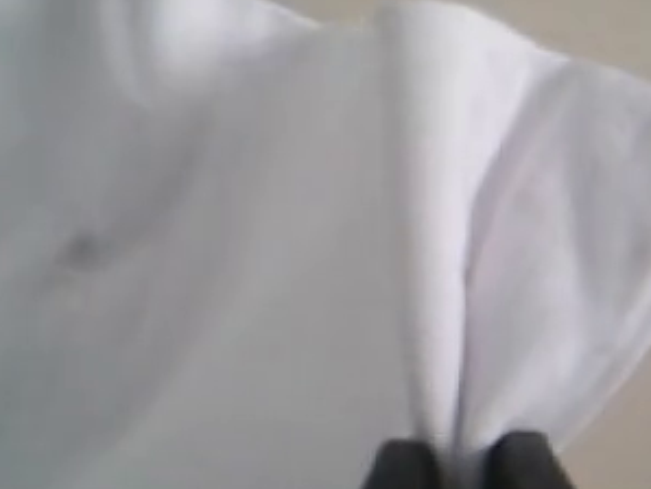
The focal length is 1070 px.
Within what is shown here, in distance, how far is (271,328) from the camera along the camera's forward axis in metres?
0.196

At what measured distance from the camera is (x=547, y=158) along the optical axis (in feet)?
0.584

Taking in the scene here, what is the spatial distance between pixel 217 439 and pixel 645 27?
0.105 m

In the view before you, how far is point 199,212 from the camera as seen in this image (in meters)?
0.208

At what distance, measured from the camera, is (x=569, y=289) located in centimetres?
16.9

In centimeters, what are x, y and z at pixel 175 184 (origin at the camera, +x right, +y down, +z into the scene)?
(-2.8, -1.2, 21.1)

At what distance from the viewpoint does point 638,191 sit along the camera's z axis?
0.175m

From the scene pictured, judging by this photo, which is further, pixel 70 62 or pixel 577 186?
pixel 70 62

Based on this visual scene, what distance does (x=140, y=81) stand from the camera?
0.215 meters

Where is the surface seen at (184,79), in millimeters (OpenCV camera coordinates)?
(-27, -32, 212)

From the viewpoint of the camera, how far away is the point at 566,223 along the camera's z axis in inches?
6.82

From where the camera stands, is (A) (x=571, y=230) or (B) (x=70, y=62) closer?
(A) (x=571, y=230)

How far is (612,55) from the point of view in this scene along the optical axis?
0.183m

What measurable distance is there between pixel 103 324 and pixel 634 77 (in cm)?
10.9

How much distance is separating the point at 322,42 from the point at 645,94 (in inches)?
2.42

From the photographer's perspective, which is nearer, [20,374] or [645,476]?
[645,476]

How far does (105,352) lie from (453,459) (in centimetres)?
11.5

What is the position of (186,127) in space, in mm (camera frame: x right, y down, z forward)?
(-26, -22, 212)

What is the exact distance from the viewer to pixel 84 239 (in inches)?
8.52

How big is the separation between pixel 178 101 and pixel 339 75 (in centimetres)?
3.4
